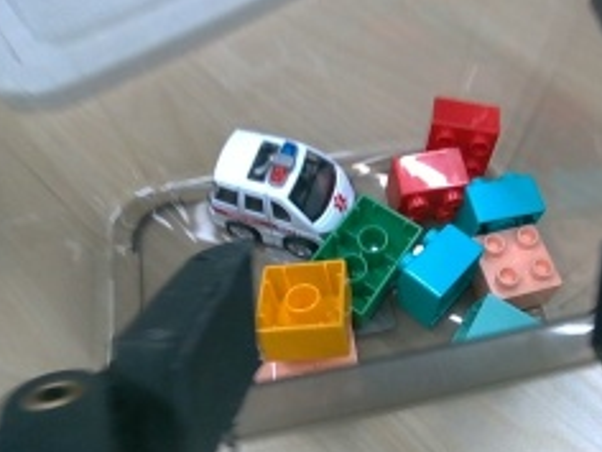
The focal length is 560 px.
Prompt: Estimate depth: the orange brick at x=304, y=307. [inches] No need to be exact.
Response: That's 8 in.

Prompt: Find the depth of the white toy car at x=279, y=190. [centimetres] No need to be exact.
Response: It's roughly 23 cm from the lens.

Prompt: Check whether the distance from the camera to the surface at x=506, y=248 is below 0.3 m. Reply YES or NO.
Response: YES

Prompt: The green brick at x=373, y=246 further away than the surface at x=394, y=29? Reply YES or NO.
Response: NO

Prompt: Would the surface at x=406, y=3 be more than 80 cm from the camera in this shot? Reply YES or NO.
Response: NO

